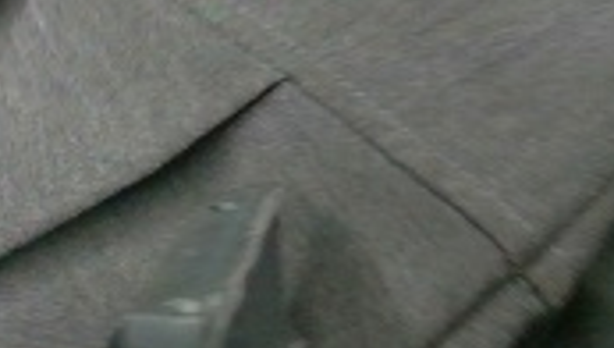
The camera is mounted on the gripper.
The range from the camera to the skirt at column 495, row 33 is 14.3 centimetres.
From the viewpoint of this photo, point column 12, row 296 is 14.8 centimetres away.
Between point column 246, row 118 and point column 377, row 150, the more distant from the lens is point column 246, row 118.
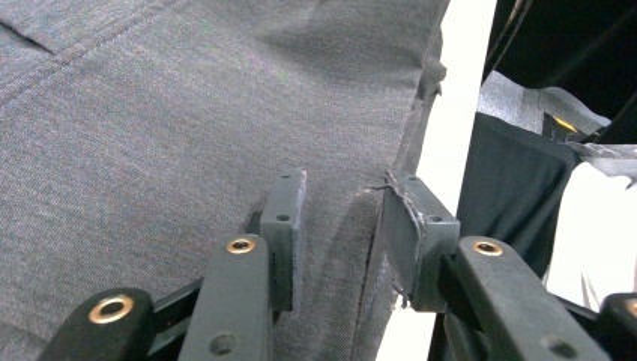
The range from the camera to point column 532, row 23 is 97.9 centimetres.
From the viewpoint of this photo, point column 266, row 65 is 19.5 centimetres away.
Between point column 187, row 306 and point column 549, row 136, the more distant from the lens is point column 549, row 136.
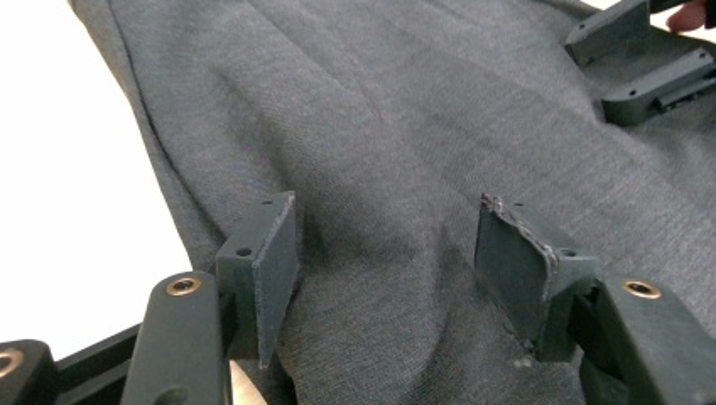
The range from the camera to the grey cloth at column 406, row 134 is 16.0 centimetres.
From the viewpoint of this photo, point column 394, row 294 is 9.8 centimetres away.
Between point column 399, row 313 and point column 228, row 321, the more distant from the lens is point column 399, row 313.
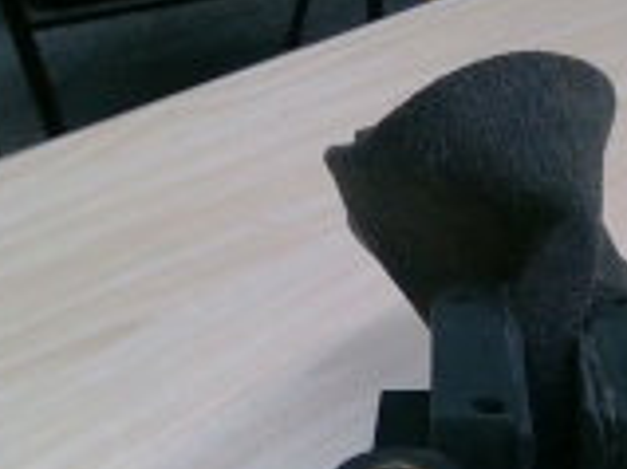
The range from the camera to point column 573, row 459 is 8.7 centimetres.
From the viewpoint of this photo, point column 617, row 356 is 8.6 centimetres away.
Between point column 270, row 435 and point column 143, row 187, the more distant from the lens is point column 143, row 187.
